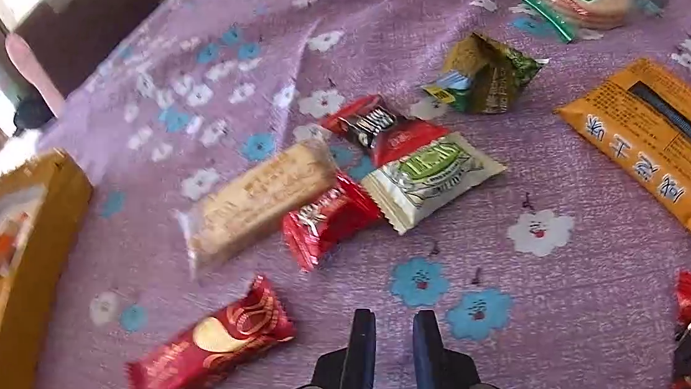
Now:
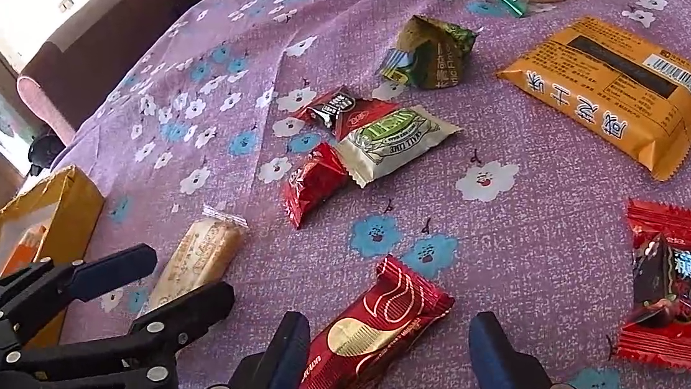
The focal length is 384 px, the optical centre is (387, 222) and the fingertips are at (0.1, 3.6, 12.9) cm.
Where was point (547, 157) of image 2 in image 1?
[601, 213]
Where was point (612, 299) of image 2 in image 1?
[654, 369]
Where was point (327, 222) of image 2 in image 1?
[363, 260]
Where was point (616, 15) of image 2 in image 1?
[665, 58]
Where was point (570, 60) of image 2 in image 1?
[631, 108]
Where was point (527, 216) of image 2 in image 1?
[581, 277]
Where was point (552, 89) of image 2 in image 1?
[612, 139]
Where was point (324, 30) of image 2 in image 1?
[353, 25]
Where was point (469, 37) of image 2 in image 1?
[533, 67]
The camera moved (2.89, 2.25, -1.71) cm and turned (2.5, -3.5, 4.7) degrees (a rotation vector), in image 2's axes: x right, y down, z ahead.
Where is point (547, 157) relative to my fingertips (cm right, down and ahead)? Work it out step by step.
In image 1: (601, 213)
Lens distortion: too large to triangulate
Depth by eye ≈ 15.6 cm
Right of the camera ≈ 7.0 cm
Down from the camera ≈ -2.8 cm
From the fingertips = (right, down, depth) − fingertips = (7.0, -2.8, 15.6) − (0.1, 3.6, 12.9) = (6.9, -6.4, 2.7) cm
Would the fingertips close on that exact spot? no
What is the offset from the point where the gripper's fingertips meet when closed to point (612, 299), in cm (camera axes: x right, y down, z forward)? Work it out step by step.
In image 1: (654, 369)
Lens distortion: too large to triangulate
Depth by eye ≈ 11.5 cm
Right of the camera ≈ 7.9 cm
Down from the camera ≈ 2.7 cm
From the fingertips = (right, down, depth) − fingertips = (7.9, 2.7, 11.5) − (0.1, 3.6, 12.9) = (7.8, -0.9, -1.4) cm
Would the fingertips close on that exact spot? no
